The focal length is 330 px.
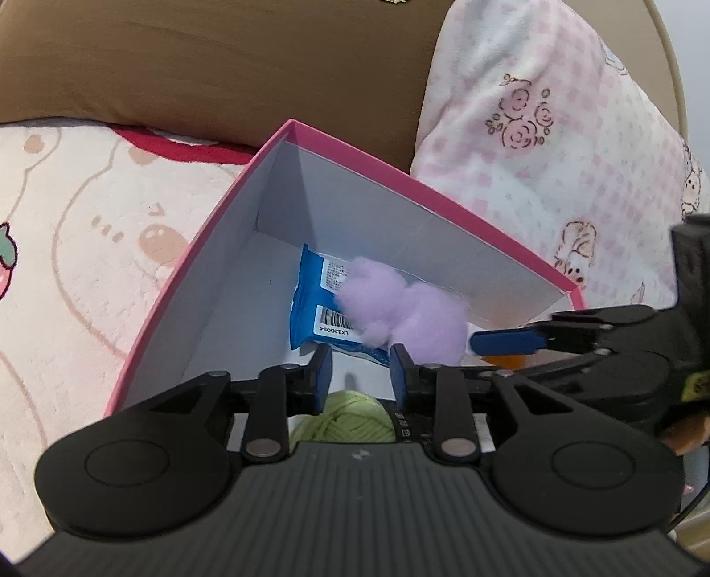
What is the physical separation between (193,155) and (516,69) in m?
0.313

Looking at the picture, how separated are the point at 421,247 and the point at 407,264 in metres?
0.023

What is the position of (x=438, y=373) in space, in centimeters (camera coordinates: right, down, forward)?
(2.6, 2.7, 10.1)

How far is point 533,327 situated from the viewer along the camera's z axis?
0.667ft

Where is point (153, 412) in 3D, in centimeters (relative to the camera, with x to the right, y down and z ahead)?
(-4.8, 3.0, 6.5)

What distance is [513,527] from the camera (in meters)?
0.040

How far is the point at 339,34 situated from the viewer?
0.231 m

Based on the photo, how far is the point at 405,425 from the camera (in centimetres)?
15.3

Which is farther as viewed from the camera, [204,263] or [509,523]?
[204,263]

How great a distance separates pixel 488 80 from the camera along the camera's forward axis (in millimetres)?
240

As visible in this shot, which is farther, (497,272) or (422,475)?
(497,272)

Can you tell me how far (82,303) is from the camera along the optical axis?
0.171 metres

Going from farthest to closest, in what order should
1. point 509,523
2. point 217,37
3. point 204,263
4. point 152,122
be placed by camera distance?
point 152,122 > point 217,37 > point 204,263 > point 509,523

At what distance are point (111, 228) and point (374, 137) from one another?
9.90 inches

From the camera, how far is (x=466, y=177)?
27.5 cm

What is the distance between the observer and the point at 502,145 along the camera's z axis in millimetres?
267

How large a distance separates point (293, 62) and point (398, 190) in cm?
15.8

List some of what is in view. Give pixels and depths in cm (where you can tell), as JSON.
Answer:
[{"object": "patterned blanket", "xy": [65, 231]}, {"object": "pink checked cushion", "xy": [556, 146], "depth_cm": 26.5}, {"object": "brown pillow", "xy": [212, 66], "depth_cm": 22.9}, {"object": "green yarn ball", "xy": [350, 420], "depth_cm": 15.0}, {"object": "blue packet", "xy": [310, 311], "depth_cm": 22.0}]
